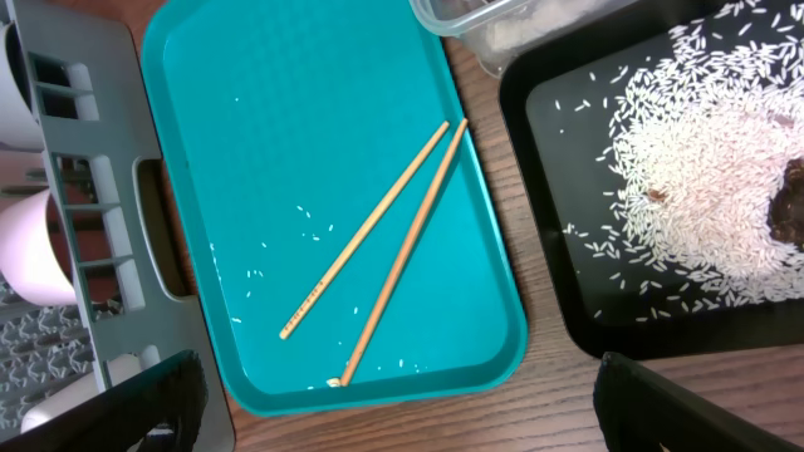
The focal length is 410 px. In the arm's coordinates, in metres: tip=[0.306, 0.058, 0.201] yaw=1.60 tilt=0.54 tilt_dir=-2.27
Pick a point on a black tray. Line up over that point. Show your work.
Black tray: at (758, 325)
Spot straight below the gripper: (521, 254)
Gap right in the picture ≈ 0.130 m
Gap up in the picture ≈ -0.029 m
Picture right, in the arm's axes = (cos(yaw), sin(yaw)) = (cos(1.60), sin(1.60)) = (-0.029, 1.000)
Picture up, in the arm's axes = (-sin(yaw), cos(yaw)) = (-1.000, -0.029)
Move = gap right * picture right + gap up * picture up = 0.130 * (-0.029, 1.000) + (-0.029) * (-1.000, -0.029) = (0.025, 0.131) m
Target = tip + move = (0.306, 0.058) + (0.025, 0.131) = (0.331, 0.189) m
Distance to move = sqrt(0.025^2 + 0.131^2) = 0.133 m
Lined up to begin with (within 0.02 m)? 0.133 >= 0.02, so no
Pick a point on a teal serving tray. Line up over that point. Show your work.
Teal serving tray: at (303, 94)
Spot straight below the gripper: (521, 254)
Gap right in the picture ≈ -0.185 m
Gap up in the picture ≈ 0.126 m
Picture right, in the arm's axes = (cos(yaw), sin(yaw)) = (cos(1.60), sin(1.60)) = (-0.029, 1.000)
Picture up, in the arm's axes = (-sin(yaw), cos(yaw)) = (-1.000, -0.029)
Move = gap right * picture right + gap up * picture up = -0.185 * (-0.029, 1.000) + 0.126 * (-1.000, -0.029) = (-0.121, -0.189) m
Target = tip + move = (0.306, 0.058) + (-0.121, -0.189) = (0.185, -0.131) m
Distance to move = sqrt((-0.121)^2 + (-0.189)^2) = 0.224 m
Lined up to begin with (within 0.02 m)? 0.224 >= 0.02, so no
